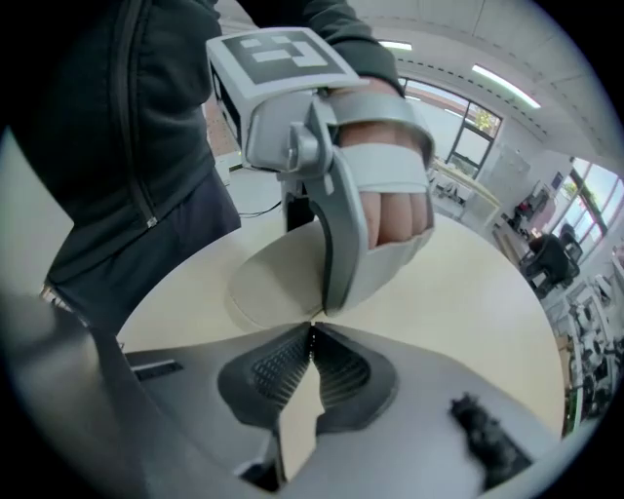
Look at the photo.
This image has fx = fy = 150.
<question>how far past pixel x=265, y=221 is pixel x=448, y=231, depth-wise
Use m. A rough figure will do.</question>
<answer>Roughly 0.05 m</answer>
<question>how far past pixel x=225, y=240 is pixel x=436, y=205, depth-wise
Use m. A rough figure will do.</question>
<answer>Roughly 2.15 m</answer>
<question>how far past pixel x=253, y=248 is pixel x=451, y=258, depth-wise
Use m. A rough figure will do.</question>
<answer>Roughly 0.03 m</answer>
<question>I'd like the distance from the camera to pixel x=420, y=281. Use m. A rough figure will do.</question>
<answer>Roughly 0.19 m</answer>
